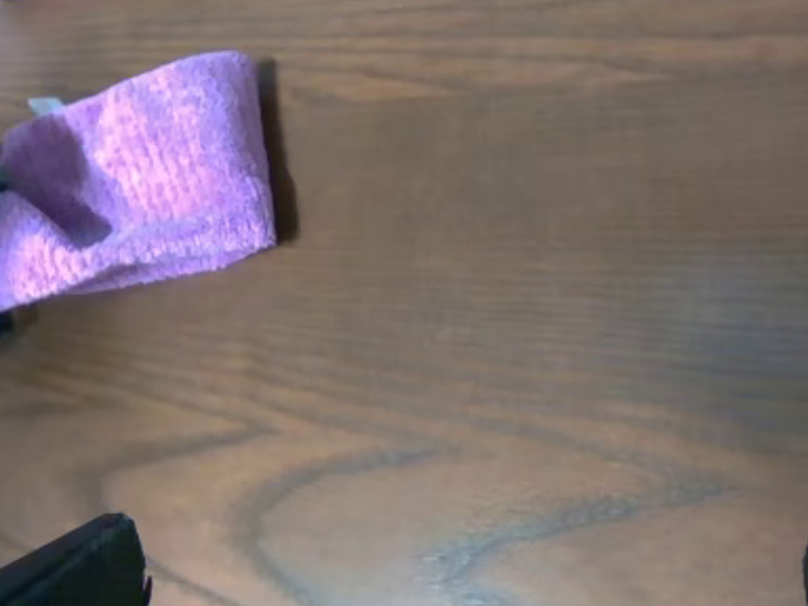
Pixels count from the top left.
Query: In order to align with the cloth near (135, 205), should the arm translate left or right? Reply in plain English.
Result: Horizontally, the cloth near (135, 205) is offset from the gripper to the left.
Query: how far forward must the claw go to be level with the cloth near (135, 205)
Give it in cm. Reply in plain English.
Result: The approach-axis offset between the TCP and the cloth near (135, 205) is 26.9 cm.
